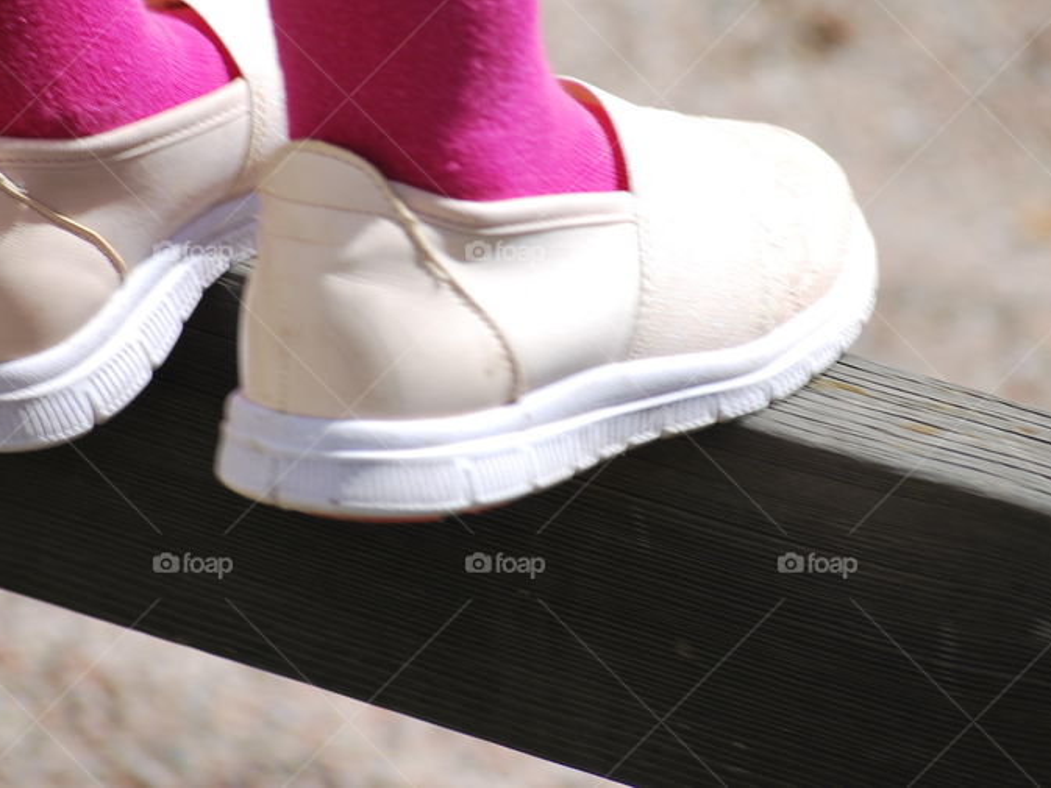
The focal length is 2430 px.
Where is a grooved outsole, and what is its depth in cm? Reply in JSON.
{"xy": [511, 456], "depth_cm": 63.0}
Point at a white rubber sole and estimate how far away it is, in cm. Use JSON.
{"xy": [530, 422], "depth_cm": 63.4}
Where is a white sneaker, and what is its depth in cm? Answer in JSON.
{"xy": [531, 315], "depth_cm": 62.8}
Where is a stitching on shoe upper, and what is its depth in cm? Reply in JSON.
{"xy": [11, 186], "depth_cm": 63.3}
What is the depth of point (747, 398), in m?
0.670
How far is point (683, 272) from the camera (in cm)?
65.9
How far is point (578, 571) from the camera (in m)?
0.684
